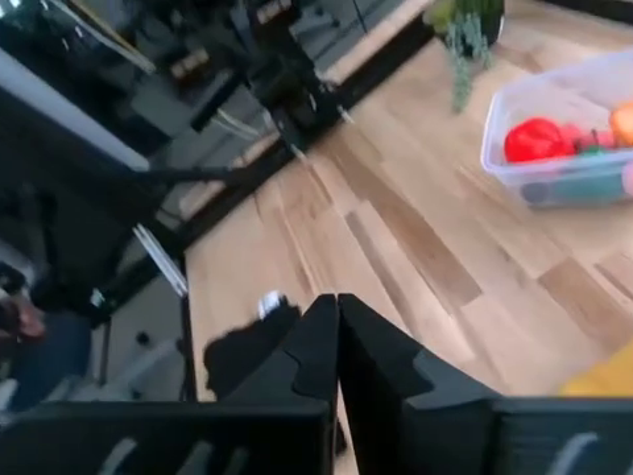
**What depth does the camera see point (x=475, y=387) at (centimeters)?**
6.2

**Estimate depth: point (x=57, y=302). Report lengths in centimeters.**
83.6

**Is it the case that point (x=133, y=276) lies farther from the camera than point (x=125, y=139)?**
no

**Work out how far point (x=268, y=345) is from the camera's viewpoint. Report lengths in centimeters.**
56.5

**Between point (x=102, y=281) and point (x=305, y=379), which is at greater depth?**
point (x=102, y=281)

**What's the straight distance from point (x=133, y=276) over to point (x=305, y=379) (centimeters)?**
92.4

